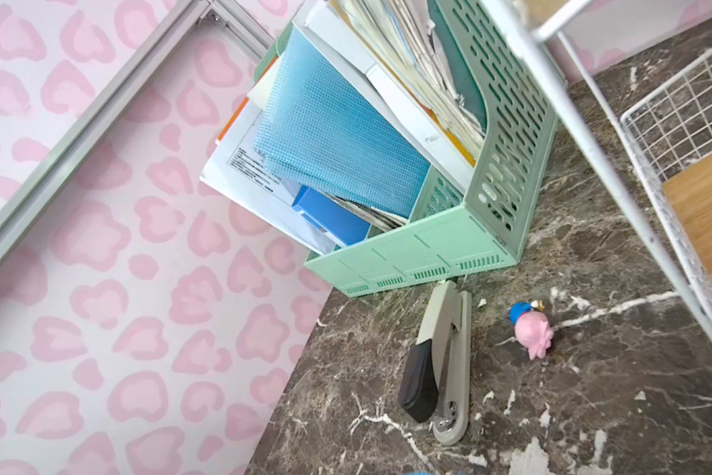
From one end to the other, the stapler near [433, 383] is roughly 13.6cm.
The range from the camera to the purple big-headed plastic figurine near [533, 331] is 35.7cm.
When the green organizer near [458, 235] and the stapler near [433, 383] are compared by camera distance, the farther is the green organizer.
